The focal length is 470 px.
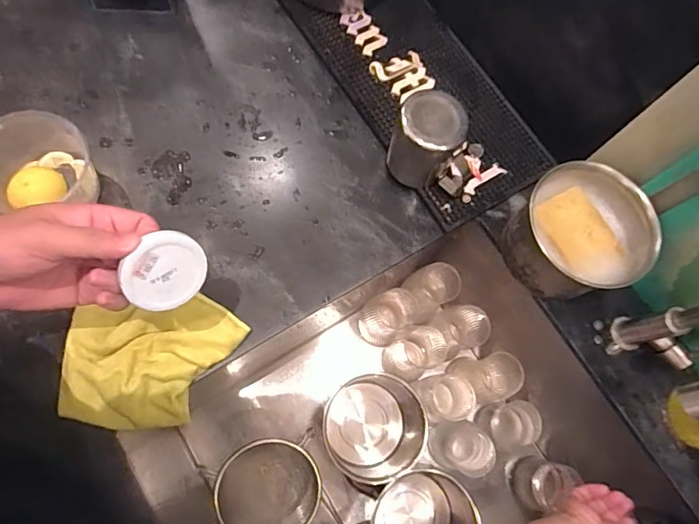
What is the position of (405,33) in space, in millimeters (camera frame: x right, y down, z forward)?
(77, -314, 659)

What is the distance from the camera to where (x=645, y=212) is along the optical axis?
478 millimetres

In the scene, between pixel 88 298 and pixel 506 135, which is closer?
pixel 88 298

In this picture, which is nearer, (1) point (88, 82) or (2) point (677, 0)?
(2) point (677, 0)

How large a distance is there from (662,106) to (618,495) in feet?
1.467

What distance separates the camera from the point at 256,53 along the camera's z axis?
2.033 feet

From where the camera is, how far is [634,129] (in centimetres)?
49.5

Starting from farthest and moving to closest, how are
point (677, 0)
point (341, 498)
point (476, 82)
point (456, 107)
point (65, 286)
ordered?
point (341, 498) > point (476, 82) > point (456, 107) > point (677, 0) > point (65, 286)

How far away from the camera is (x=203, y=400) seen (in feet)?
2.534

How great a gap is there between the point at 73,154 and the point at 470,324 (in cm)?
57.9

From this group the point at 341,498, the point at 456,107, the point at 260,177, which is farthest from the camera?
the point at 341,498

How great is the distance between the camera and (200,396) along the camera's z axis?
2.531 ft

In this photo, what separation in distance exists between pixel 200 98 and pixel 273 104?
90 millimetres

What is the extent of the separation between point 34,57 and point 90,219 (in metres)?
0.376

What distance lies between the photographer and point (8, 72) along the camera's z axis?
22.18 inches

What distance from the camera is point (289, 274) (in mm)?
535

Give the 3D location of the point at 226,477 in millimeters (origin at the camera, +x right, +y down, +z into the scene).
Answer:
(-192, 338, 724)

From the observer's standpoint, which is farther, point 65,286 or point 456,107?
point 456,107

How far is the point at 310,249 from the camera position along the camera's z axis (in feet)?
1.802

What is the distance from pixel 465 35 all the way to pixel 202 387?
66.1cm

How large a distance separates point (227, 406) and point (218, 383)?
0.042 meters

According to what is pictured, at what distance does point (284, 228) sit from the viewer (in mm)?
553

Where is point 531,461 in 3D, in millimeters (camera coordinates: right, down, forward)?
(305, 336, 783)
